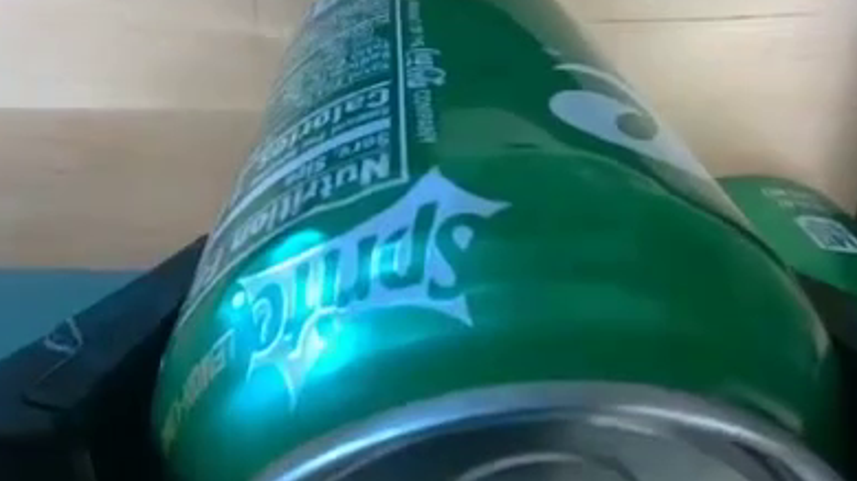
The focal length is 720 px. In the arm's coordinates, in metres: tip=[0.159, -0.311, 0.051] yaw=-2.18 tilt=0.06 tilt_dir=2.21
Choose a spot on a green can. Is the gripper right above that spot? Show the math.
Green can: pixel (497, 284)
Spot straight below the gripper: (454, 127)
Offset right in the image ≈ -0.002 m
Offset up in the image ≈ 0.029 m (measured in the arm's xy plane; from this camera angle, the point appears below the landing spot)
Image right, in the arm's axes = (cos(yaw), sin(yaw)) = (cos(-2.18), sin(-2.18)) = (-0.572, -0.820)
Image up, in the arm's axes = (-sin(yaw), cos(yaw)) = (0.820, -0.572)
Move = offset right × image right + offset up × image up = -0.002 × (-0.572, -0.820) + 0.029 × (0.820, -0.572) = (0.025, -0.015) m
Target = tip + move = (0.159, -0.311) + (0.025, -0.015) = (0.184, -0.326) m
Distance to move = √(0.025² + (-0.015)²) = 0.029 m
Lined up (within 0.02 m)? 0.029 ≥ 0.02, so no
